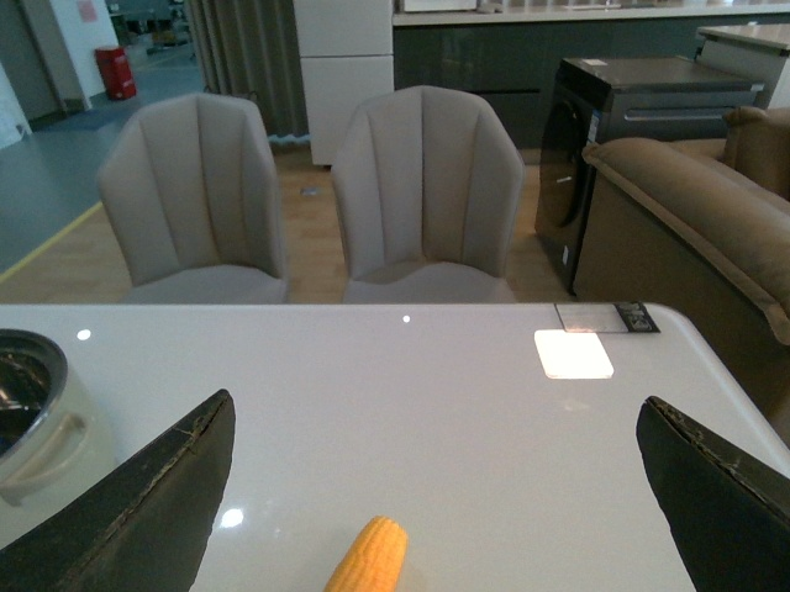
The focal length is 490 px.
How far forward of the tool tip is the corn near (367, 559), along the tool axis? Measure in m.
0.148 m
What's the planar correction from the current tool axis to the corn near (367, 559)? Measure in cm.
3.0 cm to the left, 28.6 cm down
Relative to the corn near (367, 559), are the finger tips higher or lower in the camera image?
higher
